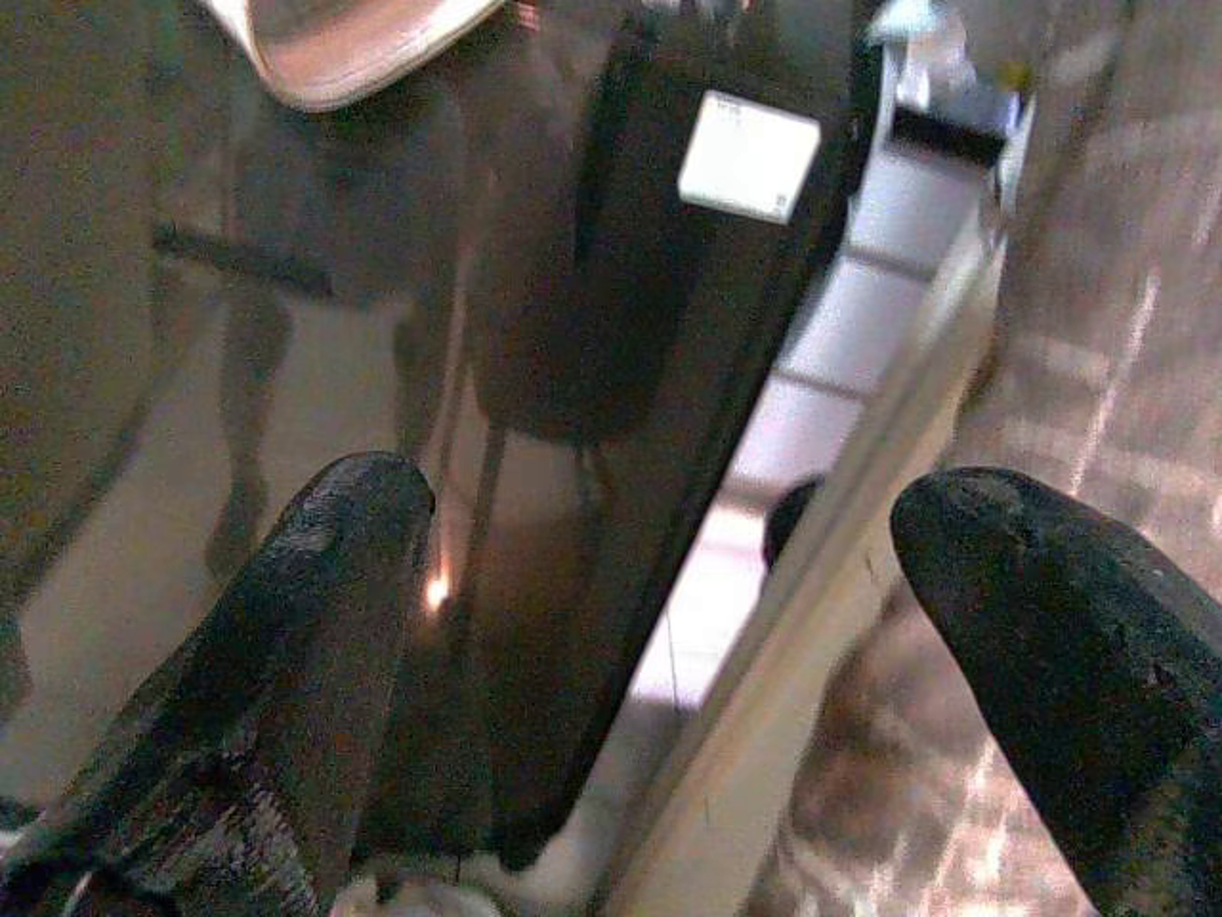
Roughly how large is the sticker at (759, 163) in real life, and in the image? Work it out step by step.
Real span ~ 5.5 cm
Edge pixels: (690, 143), (804, 177)
Apparent span = sqrt((804 - 690)**2 + (177 - 143)**2) = 119 px
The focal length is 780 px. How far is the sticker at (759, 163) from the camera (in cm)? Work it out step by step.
Distance = focal length * real span / apparent span = 780 * 5.5 / 119 = 36.1 cm
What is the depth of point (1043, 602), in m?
0.07
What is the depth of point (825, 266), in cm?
38.0
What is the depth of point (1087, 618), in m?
0.07
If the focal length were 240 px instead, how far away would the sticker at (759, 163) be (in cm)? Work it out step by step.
Distance = focal length * real span / apparent span = 240 * 5.5 / 119 = 11.1 cm
